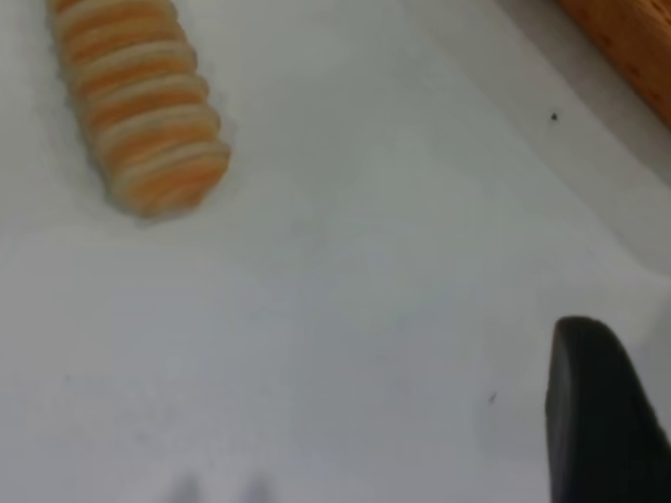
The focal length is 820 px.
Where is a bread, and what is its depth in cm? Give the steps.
Location: (139, 77)
Edge pixels: (69, 99), (195, 54)
Size in pixels = √((195 - 69)² + (99 - 54)²) = 134 px
Actual size ≈ 6.5 cm
Distance from the camera = focal length × actual size / size in pixels = 820 × 6.5 / 134 = 39.8 cm
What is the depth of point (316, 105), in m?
0.466
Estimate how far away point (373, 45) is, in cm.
49.2
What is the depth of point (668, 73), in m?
0.481
